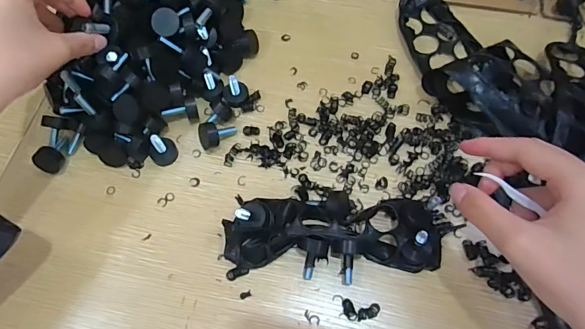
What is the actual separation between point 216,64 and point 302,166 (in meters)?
0.138

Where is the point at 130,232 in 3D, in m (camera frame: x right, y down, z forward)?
(-0.140, 0.059, 0.347)

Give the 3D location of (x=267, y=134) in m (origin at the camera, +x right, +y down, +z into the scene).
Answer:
(-0.024, -0.029, 0.382)

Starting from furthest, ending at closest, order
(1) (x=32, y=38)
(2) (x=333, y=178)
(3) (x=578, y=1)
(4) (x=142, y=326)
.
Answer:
(3) (x=578, y=1)
(2) (x=333, y=178)
(4) (x=142, y=326)
(1) (x=32, y=38)

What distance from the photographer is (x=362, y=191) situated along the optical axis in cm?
35.6

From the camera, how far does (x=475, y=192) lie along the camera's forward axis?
0.254 metres

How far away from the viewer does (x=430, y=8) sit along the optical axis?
1.433 ft

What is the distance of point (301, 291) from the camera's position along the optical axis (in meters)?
0.323

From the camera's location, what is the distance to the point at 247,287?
0.326 meters

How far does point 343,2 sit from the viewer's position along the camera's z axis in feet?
1.478

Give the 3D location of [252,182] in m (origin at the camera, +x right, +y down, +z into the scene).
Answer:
(-0.036, 0.016, 0.363)

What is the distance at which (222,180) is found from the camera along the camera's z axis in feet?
1.197

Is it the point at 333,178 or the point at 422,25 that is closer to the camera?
the point at 333,178

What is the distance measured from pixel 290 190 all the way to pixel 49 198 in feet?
0.717

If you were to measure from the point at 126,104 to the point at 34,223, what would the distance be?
13.1cm

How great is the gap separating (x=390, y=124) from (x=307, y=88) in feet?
0.292

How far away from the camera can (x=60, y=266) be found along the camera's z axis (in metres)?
0.337

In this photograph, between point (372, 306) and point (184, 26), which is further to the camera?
point (184, 26)

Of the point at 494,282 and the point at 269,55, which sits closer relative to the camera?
the point at 494,282

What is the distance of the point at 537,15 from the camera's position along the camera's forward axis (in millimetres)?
436

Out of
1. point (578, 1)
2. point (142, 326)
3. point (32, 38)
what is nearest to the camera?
point (32, 38)

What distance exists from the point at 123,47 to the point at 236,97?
0.110m
